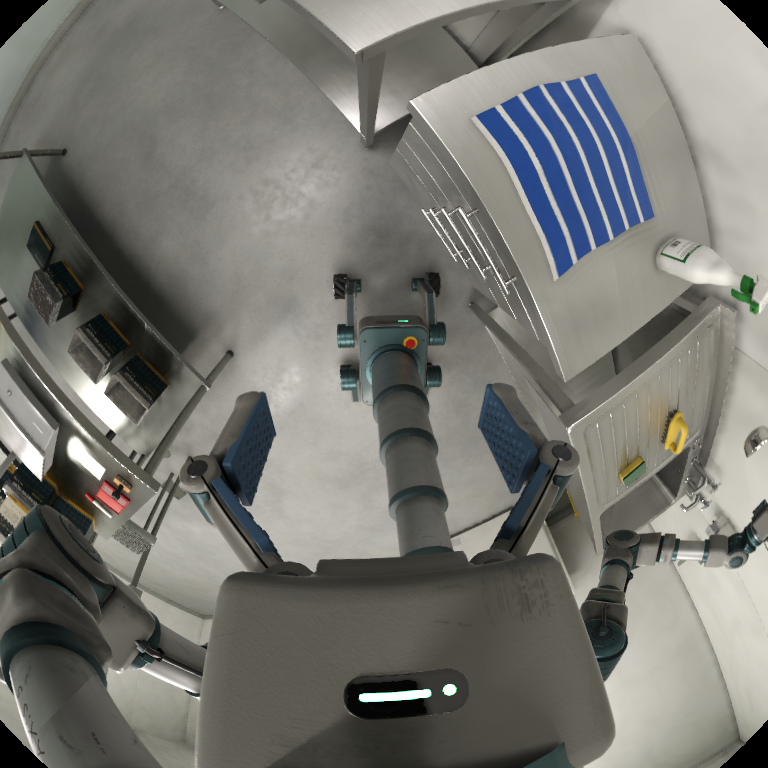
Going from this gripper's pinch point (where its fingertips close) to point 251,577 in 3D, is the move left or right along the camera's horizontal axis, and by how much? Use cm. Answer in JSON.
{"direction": "left", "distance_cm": 2.2}

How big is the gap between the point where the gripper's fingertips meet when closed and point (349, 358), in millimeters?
1368

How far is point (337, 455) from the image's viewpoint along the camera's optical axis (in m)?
1.83

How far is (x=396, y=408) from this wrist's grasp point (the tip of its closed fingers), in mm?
638

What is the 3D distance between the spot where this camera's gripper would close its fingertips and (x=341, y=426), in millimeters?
1605

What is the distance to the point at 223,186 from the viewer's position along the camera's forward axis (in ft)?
3.29

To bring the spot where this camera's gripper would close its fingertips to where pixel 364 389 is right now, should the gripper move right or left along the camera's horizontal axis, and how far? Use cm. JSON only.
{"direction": "left", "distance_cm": 6.8}

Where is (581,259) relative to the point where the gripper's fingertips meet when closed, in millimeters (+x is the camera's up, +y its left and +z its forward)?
(233, -355, 302)

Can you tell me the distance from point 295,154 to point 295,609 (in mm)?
1389

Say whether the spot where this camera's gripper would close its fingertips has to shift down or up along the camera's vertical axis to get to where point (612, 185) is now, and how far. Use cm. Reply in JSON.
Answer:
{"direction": "up", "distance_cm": 36.5}

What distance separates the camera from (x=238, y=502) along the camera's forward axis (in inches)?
3.04

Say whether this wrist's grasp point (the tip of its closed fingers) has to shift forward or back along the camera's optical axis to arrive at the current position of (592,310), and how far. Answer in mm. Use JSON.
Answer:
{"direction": "forward", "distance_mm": 355}

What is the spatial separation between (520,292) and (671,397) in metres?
0.57

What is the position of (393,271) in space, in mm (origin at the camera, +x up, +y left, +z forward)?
(489, -41, 1276)

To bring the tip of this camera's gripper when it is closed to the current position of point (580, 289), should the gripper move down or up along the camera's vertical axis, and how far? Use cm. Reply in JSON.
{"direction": "up", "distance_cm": 18.5}

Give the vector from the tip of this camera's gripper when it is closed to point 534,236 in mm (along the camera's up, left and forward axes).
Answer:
(251, -248, 283)

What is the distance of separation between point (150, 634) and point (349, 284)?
3.993ft

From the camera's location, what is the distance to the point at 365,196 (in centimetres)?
109.5

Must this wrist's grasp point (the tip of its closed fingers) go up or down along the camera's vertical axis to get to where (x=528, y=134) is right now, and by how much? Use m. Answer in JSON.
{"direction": "up", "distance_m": 0.396}

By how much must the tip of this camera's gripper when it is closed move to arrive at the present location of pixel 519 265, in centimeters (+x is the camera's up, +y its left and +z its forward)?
(20.6, -22.5, 31.0)
